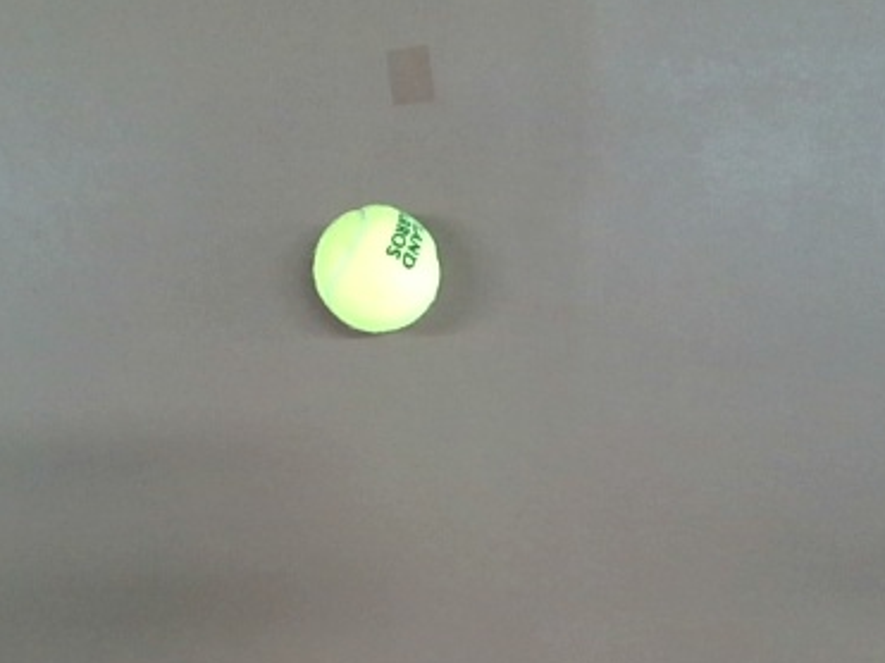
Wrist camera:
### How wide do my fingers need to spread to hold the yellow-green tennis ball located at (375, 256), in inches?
about 2.6 inches

